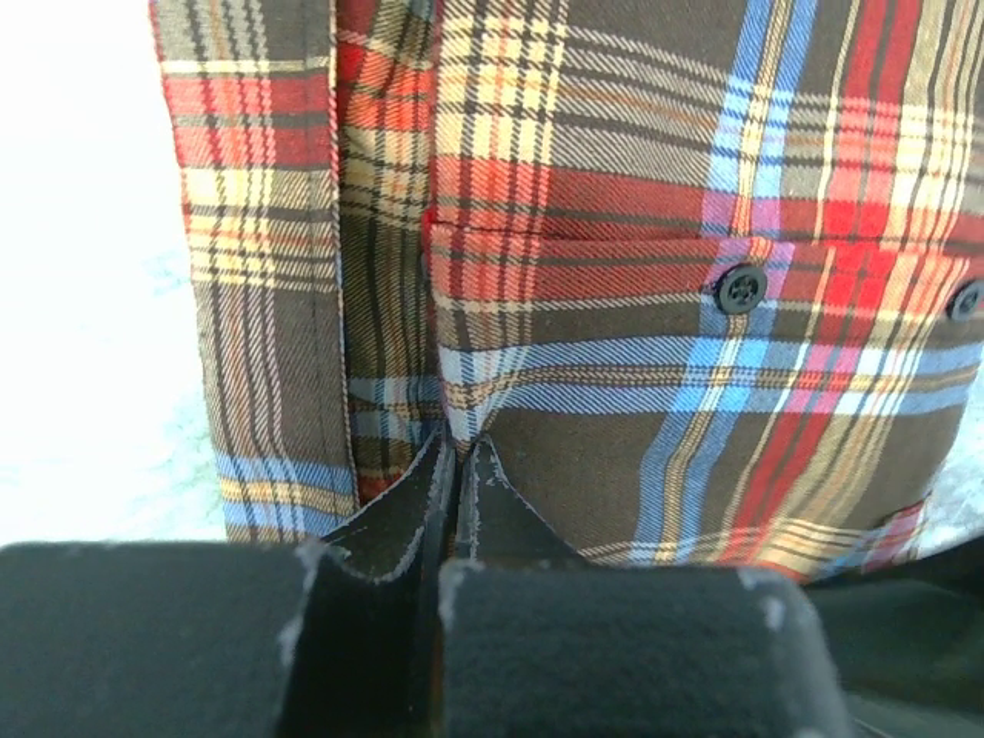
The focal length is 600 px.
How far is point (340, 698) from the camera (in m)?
0.04
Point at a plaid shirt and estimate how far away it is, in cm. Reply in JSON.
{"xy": [581, 160], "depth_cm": 11.8}
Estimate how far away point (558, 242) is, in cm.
12.2
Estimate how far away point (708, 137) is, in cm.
12.7
